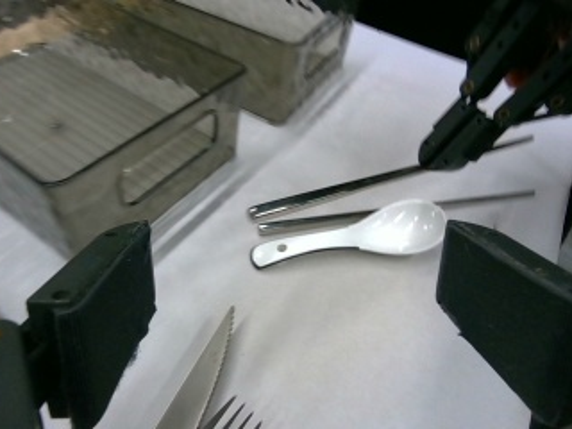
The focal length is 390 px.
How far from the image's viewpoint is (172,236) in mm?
253

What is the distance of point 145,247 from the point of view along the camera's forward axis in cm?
9.0

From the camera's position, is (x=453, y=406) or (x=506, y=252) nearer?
(x=506, y=252)

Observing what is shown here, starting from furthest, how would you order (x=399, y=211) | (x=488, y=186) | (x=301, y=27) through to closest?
(x=301, y=27) → (x=488, y=186) → (x=399, y=211)

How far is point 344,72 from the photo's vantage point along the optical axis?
0.430 metres

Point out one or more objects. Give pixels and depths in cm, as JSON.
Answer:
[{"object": "knife", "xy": [197, 388], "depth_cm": 18.1}]

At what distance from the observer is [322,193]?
0.296 metres

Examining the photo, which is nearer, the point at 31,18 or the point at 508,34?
the point at 508,34

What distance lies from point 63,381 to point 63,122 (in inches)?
11.88

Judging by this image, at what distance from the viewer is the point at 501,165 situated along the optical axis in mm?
359

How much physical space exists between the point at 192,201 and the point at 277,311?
0.337 feet

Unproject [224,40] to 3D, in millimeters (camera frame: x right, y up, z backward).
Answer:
(-50, 142, -313)

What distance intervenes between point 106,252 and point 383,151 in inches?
11.92

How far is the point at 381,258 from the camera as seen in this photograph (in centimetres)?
26.9

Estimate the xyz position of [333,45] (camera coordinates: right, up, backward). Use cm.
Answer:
(4.5, 16.1, -37.2)

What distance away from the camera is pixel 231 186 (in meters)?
0.291

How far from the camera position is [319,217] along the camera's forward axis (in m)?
0.281

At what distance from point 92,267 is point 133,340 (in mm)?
20
